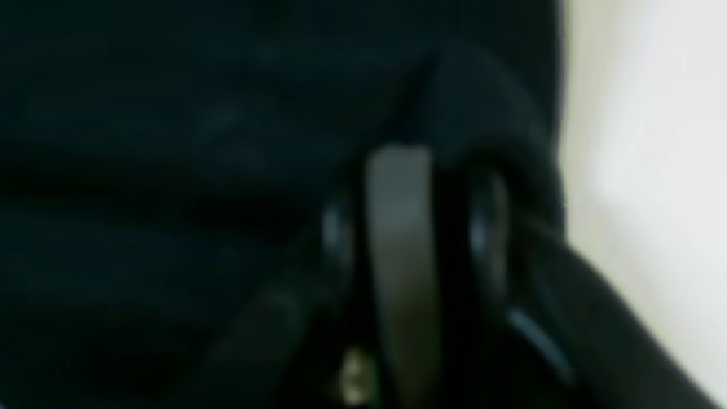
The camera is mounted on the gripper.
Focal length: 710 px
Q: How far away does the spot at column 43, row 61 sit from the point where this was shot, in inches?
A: about 6.1 in
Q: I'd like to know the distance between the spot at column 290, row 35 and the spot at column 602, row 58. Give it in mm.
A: about 70 mm
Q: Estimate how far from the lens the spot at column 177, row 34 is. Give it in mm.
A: about 154 mm
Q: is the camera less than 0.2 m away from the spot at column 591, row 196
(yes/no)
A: yes
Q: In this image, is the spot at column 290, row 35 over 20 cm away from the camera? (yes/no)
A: no
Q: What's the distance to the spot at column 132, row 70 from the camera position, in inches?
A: about 6.1 in
